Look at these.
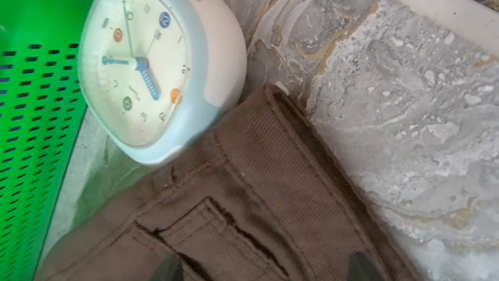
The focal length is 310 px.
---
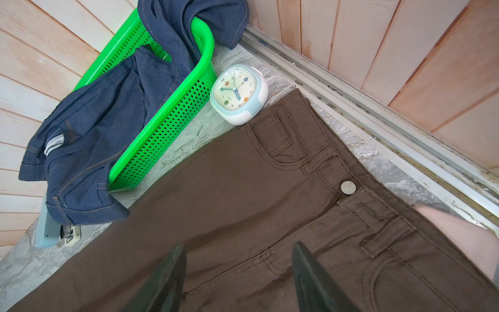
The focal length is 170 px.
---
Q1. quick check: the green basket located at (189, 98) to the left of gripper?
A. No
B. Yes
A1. B.

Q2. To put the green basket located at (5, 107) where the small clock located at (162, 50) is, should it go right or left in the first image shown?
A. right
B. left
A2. A.

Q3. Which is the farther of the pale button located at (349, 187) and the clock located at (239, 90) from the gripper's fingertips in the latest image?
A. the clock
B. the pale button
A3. A.

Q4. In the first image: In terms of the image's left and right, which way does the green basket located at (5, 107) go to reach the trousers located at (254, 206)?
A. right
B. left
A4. A.

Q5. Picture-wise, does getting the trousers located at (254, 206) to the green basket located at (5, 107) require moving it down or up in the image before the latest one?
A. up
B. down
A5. A.

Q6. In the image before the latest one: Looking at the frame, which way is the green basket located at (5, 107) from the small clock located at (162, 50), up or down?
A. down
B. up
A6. A.

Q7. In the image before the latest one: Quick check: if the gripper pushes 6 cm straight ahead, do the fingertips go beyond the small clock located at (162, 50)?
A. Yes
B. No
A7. B.

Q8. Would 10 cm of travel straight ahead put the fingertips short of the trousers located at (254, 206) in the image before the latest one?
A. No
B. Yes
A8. A.

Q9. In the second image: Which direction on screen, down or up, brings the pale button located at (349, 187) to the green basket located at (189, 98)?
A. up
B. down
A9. A.

